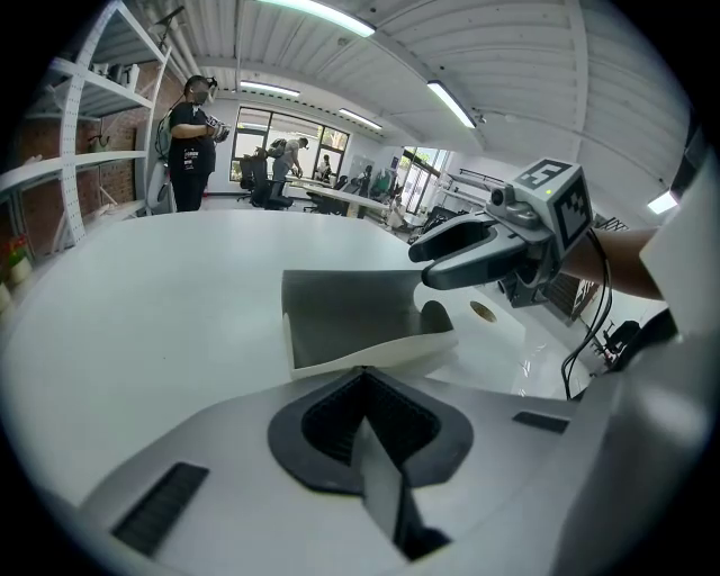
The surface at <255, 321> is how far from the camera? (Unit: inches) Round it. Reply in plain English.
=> Seen from the camera, the surface at <255, 321> lies at a depth of 6 in.
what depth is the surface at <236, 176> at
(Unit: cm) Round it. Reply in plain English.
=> From the lens, the surface at <236, 176> is about 370 cm away.
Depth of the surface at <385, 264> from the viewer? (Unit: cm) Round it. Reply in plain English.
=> From the viewpoint of this photo, the surface at <385, 264> is 33 cm away.
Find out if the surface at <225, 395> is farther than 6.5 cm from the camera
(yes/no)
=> yes
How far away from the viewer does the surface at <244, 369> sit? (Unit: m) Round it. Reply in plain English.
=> The depth of the surface at <244, 369> is 0.10 m.
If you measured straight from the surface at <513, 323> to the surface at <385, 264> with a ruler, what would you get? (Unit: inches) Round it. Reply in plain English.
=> Taking depth into account, the surface at <513, 323> and the surface at <385, 264> are 11 in apart.
